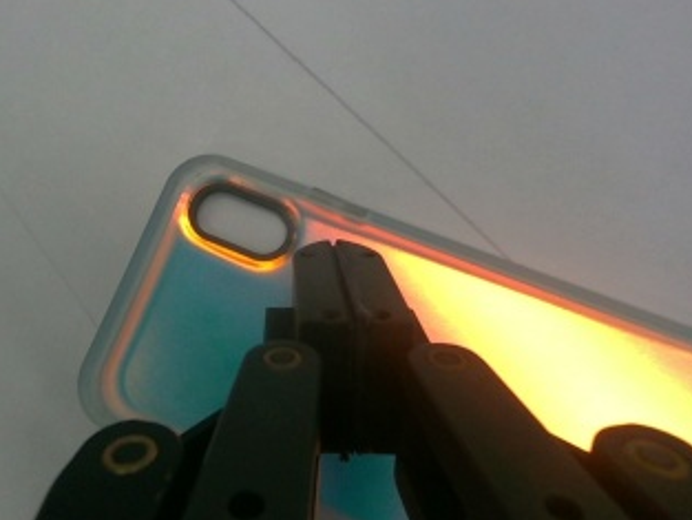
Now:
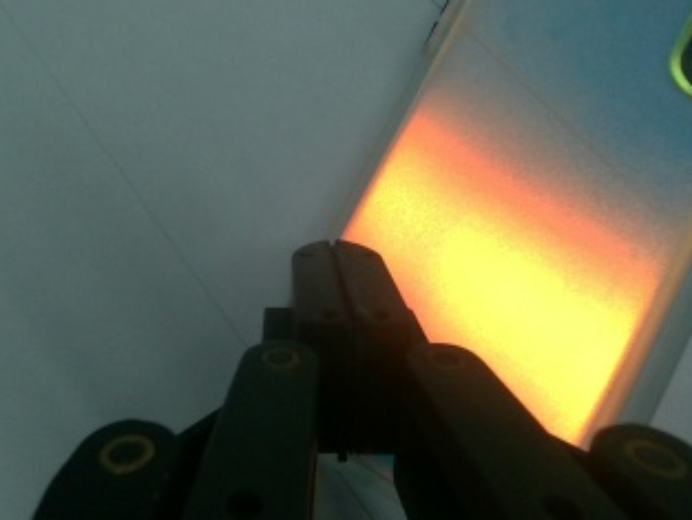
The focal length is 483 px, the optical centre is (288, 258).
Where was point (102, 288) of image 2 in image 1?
[45, 392]
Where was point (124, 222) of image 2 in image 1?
[65, 326]
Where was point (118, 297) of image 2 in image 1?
[60, 400]
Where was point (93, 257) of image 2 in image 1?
[36, 361]
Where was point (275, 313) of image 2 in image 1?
on the gripper
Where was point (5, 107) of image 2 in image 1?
out of view
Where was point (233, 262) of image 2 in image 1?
[168, 362]
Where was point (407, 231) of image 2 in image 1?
hidden
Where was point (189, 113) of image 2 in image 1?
[124, 218]
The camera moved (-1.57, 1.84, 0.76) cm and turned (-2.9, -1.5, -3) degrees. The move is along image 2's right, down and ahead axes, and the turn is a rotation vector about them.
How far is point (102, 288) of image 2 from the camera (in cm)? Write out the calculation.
Match in image 1: (45, 392)
Lens distortion: small
Corrected for the turn = (45, 392) rotated by (2.9, 1.5, 3) degrees = (58, 352)
Disparity in y = 352 − 288 = 64 px
Pixels from centre = 352 − 258 = 94 px
Depth = (focal length × move down − pixels from centre × move ahead) ÷ disparity = (483 × 1.84 − 94 × 0.76) ÷ 64 = (888.72 − 71.44) ÷ 64 = 817.28 ÷ 64 = 12.8 cm
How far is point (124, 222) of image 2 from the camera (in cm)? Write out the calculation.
Match in image 1: (65, 326)
Lens distortion: small
Corrected for the turn = (65, 326) rotated by (2.9, 1.5, 3) degrees = (79, 289)
Disparity in y = 289 − 222 = 67 px
Pixels from centre = 289 − 258 = 31 px
Depth = (focal length × move down − pixels from centre × move ahead) ÷ disparity = (483 × 1.84 − 31 × 0.76) ÷ 67 = (888.72 − 23.56) ÷ 67 = 865.16 ÷ 67 = 12.9 cm
